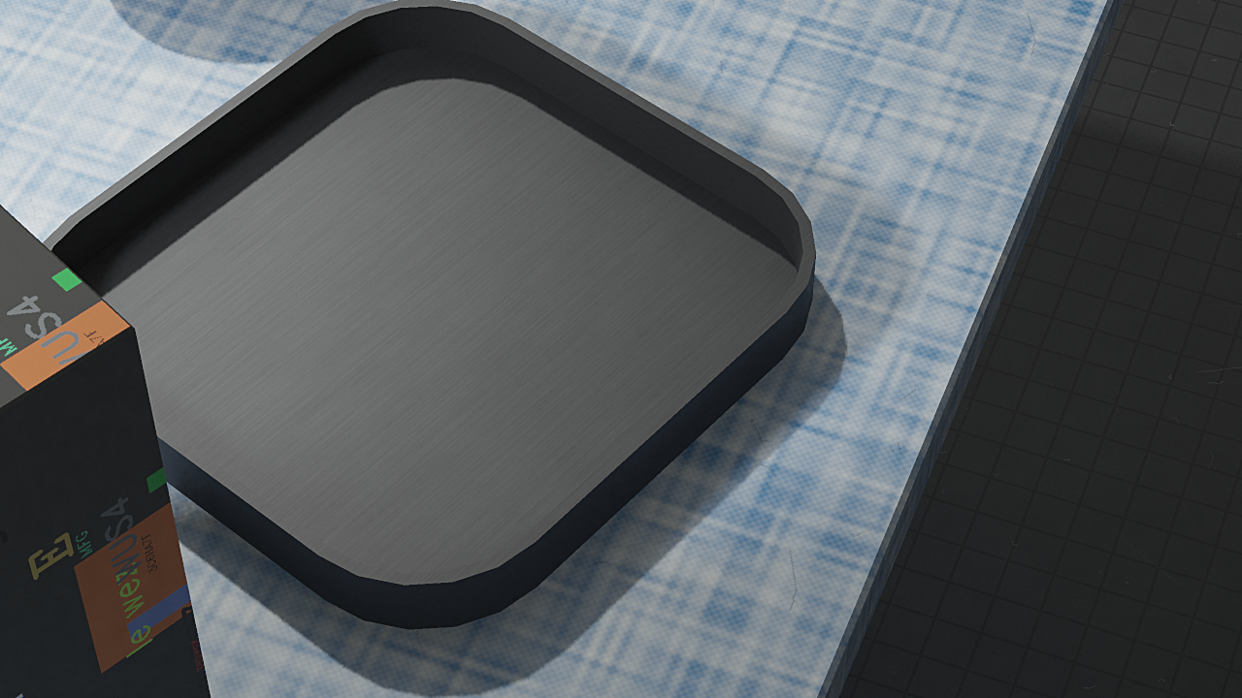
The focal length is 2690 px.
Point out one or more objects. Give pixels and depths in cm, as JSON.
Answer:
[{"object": "tray", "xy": [439, 304], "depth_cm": 92.7}]

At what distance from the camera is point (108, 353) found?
0.65 metres

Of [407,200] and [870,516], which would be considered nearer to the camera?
[870,516]

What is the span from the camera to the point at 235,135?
970mm

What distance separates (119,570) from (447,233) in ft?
0.89

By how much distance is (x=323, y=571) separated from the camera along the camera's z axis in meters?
0.84

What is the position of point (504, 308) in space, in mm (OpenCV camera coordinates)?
(-40, -14, 926)

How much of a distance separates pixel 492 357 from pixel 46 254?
0.26 meters

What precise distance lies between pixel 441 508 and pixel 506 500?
0.070ft

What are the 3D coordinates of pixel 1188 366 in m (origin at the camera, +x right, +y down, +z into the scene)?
(0.360, 0.011, 1.707)

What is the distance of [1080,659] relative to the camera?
156.1 centimetres

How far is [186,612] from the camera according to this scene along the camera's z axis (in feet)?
2.44

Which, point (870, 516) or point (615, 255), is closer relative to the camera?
point (870, 516)

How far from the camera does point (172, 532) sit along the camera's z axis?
716mm

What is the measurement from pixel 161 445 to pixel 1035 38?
374mm

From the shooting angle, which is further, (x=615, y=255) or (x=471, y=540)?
(x=615, y=255)

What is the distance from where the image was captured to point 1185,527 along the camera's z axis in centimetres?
162.4

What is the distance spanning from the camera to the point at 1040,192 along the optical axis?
3.246 ft
